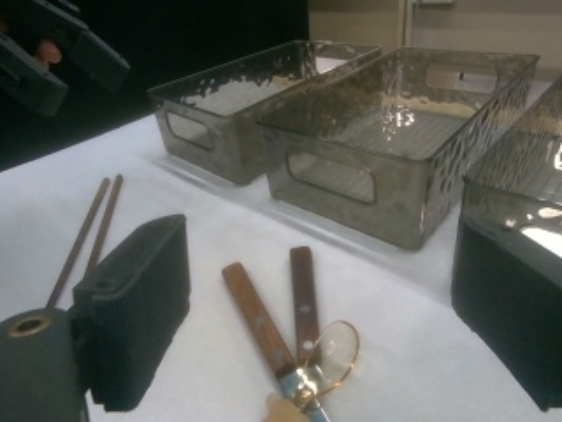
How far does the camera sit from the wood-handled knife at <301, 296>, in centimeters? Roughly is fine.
That's 25cm.

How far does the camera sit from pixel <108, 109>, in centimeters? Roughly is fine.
That's 110cm.

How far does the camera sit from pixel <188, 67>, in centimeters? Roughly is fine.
That's 114cm.

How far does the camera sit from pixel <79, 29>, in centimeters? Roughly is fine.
That's 27cm.

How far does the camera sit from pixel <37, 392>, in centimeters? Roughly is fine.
That's 5cm.

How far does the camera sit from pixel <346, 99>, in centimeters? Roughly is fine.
That's 42cm.

